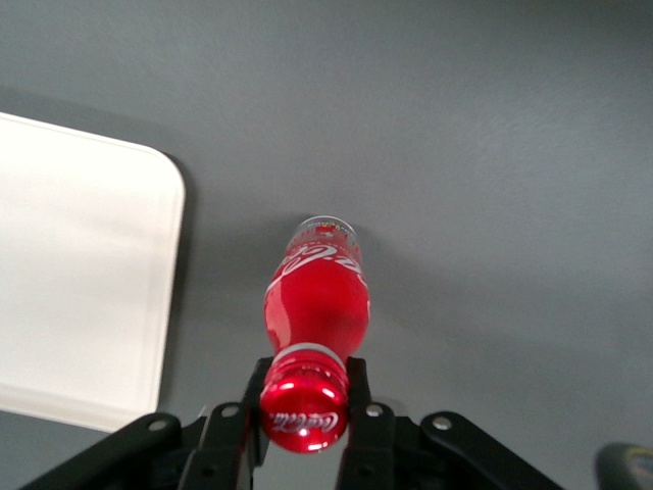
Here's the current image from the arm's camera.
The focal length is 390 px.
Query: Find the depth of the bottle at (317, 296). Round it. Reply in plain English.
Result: Its depth is about 0.17 meters.
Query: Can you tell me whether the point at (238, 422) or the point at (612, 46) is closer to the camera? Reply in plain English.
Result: The nearer one is the point at (238, 422).
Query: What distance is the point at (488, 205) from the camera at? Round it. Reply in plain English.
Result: About 0.32 meters.
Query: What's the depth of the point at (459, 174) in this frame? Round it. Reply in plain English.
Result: 0.31 meters or so.
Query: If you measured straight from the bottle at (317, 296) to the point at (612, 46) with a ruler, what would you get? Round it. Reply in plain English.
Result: Around 0.30 meters, point to point.
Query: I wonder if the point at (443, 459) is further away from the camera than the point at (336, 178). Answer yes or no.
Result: No
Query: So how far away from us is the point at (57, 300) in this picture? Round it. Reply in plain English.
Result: Roughly 0.34 meters from the viewpoint.
